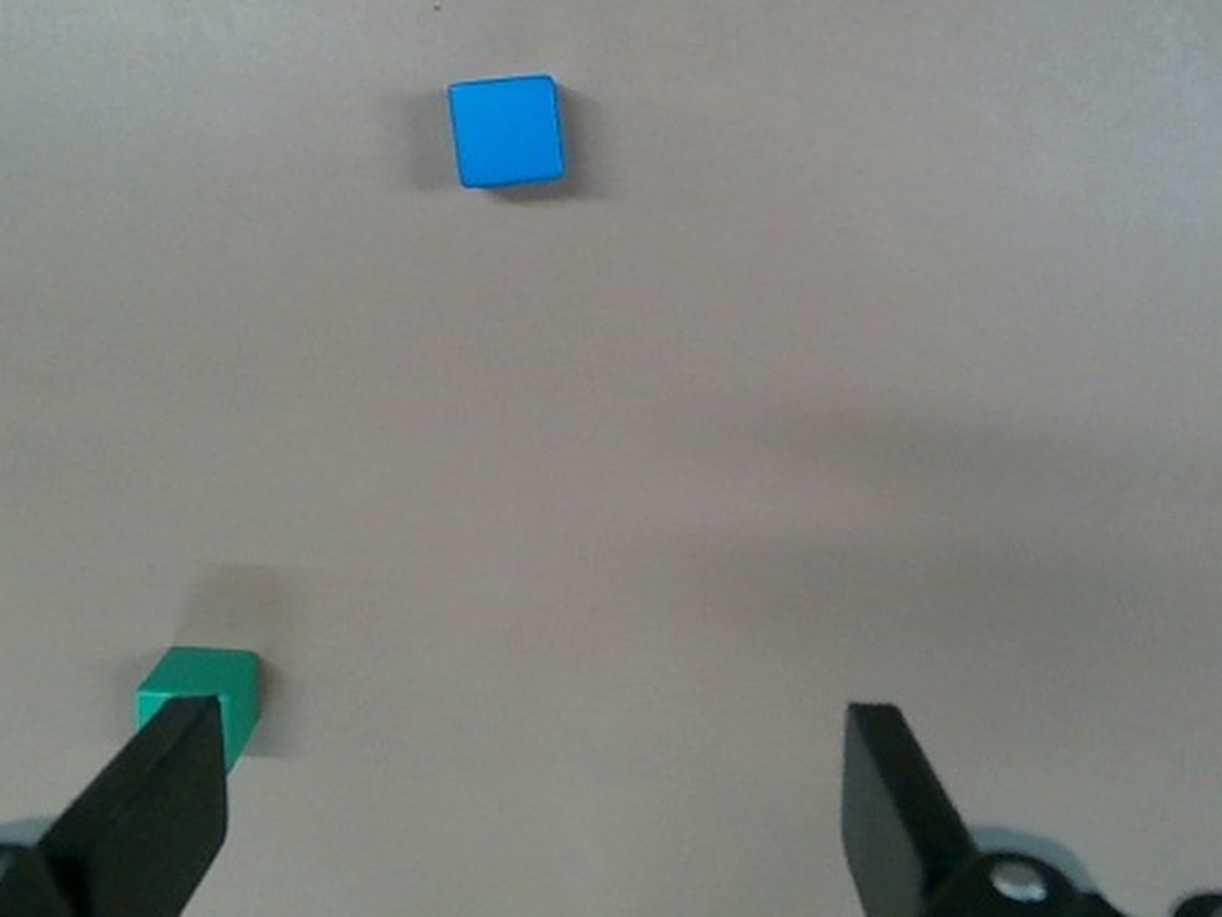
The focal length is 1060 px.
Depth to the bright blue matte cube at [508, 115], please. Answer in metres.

0.502 metres

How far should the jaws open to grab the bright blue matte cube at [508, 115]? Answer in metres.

0.051 metres

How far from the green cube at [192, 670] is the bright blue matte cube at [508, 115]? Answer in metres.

0.346 metres

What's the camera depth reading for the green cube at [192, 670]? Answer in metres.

0.574 metres

